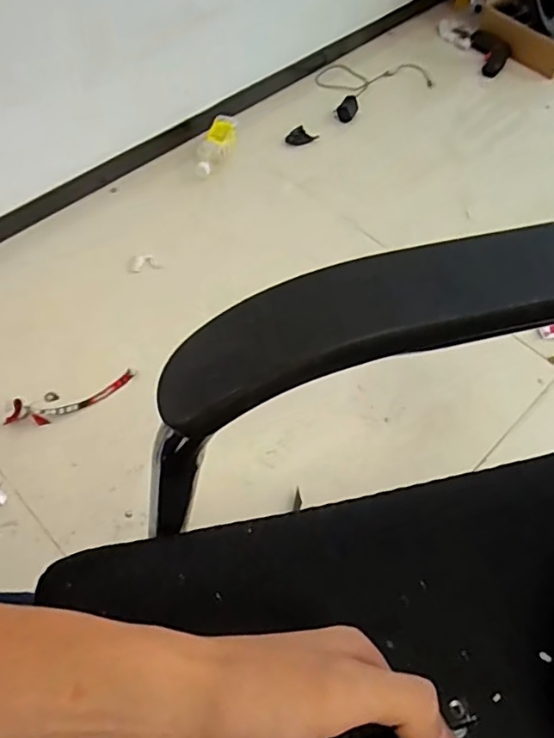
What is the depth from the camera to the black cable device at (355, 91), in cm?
147.4
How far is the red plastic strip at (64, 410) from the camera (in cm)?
94.2
